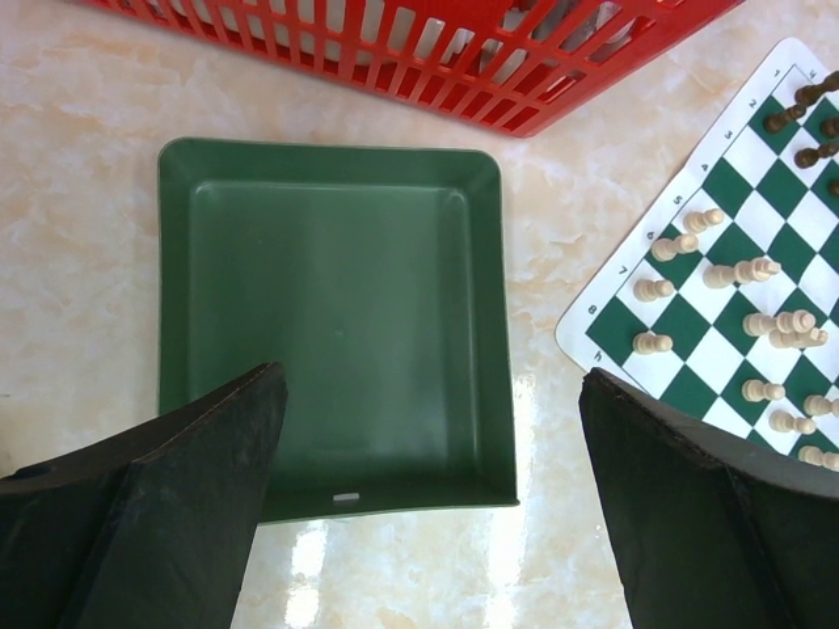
Operator: A vertical line starts at the photo's centre and slides sideways. To reach a side edge without ever crossing the dark pawn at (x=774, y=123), which way should it slide, left or right?
Robot: left
Operator: Where would the dark pawn land, bottom or top, once the image is given a quarter-turn counterclockwise?
Robot: top
